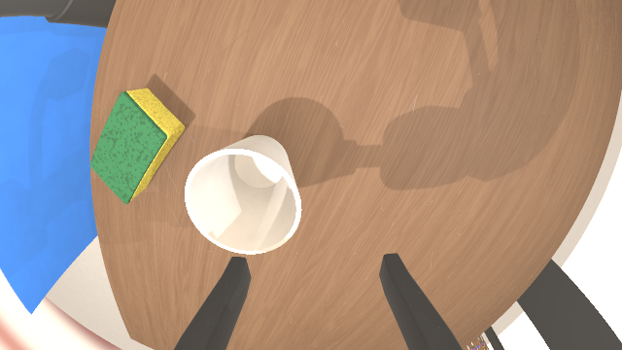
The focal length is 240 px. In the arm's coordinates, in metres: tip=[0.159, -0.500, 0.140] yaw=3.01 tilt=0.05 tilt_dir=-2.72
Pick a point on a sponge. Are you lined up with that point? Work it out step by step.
Sponge: at (134, 143)
Spot straight below the gripper: (308, 189)
Error right in the picture: about -0.143 m
Error up in the picture: about 0.065 m
Picture right, in the arm's axes = (cos(yaw), sin(yaw)) = (cos(3.01), sin(3.01)) = (-0.991, 0.131)
Picture up, in the arm's axes = (-sin(yaw), cos(yaw)) = (-0.131, -0.991)
Move = error right * picture right + error up * picture up = -0.143 * (-0.991, 0.131) + 0.065 * (-0.131, -0.991) = (0.133, -0.083) m
Target = tip + move = (0.159, -0.500) + (0.133, -0.083) = (0.292, -0.583) m
Distance to move = sqrt(0.133^2 + (-0.083)^2) = 0.157 m
Lined up (within 0.02 m)? 0.157 >= 0.02, so no
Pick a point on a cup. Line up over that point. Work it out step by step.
Cup: at (245, 196)
Spot straight below the gripper: (308, 189)
Error right in the picture: about -0.055 m
Error up in the picture: about 0.006 m (as if seen from straight overhead; perspective puts the point's pixel below the landing spot)
Picture right, in the arm's axes = (cos(yaw), sin(yaw)) = (cos(3.01), sin(3.01)) = (-0.991, 0.131)
Picture up, in the arm's axes = (-sin(yaw), cos(yaw)) = (-0.131, -0.991)
Move = error right * picture right + error up * picture up = -0.055 * (-0.991, 0.131) + 0.006 * (-0.131, -0.991) = (0.054, -0.013) m
Target = tip + move = (0.159, -0.500) + (0.054, -0.013) = (0.213, -0.513) m
Distance to move = sqrt(0.054^2 + (-0.013)^2) = 0.056 m
Lined up already (within 0.02 m)? 0.056 >= 0.02, so no
